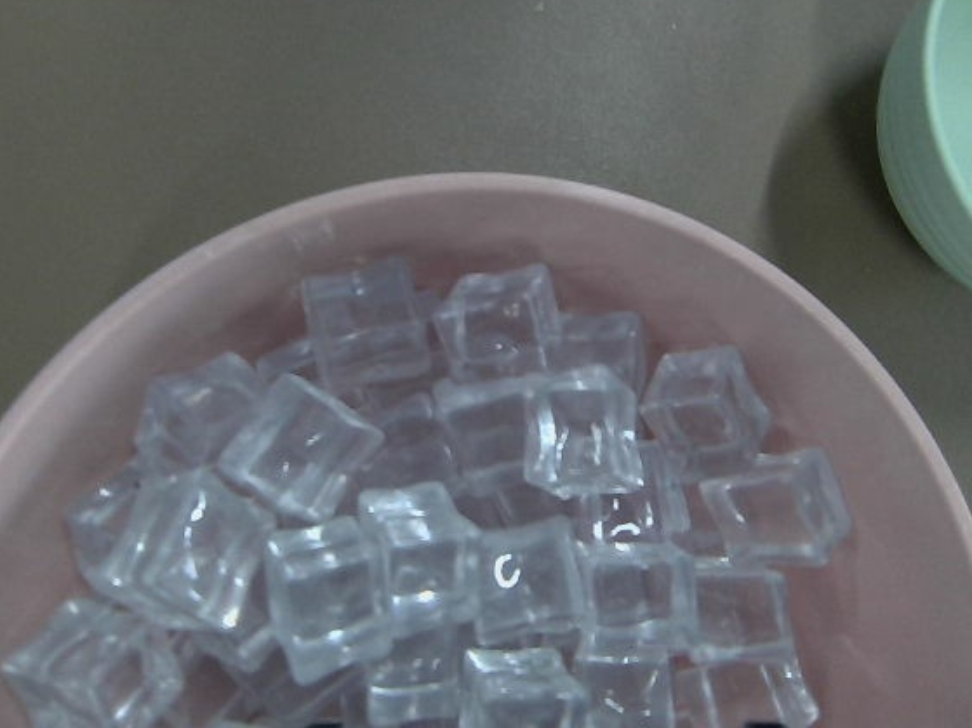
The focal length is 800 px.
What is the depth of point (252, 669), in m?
0.166
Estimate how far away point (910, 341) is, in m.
0.266
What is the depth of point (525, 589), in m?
0.172
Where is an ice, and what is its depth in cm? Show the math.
Position in the image: (294, 454)
Edges: (265, 501), (335, 399)
Size in pixels = √((335 - 265)² + (501 - 399)²) = 124 px
Real size ≈ 2.5 cm
Depth = focal length · real size / size in pixels = 800 · 2.5 / 124 = 16.1 cm
